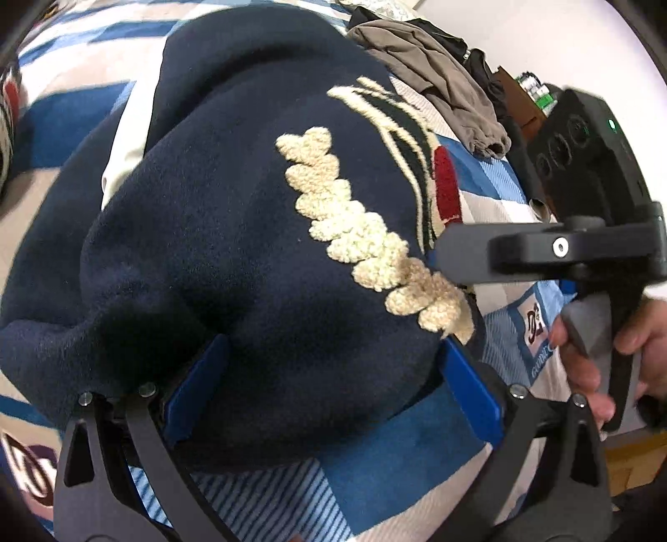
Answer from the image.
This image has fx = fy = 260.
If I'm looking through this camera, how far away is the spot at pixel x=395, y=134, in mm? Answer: 138mm
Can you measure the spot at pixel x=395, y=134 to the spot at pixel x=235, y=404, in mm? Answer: 168mm
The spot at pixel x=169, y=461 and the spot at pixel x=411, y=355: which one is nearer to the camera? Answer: The spot at pixel x=169, y=461
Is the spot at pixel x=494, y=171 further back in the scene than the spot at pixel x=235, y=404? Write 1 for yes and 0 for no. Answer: 1
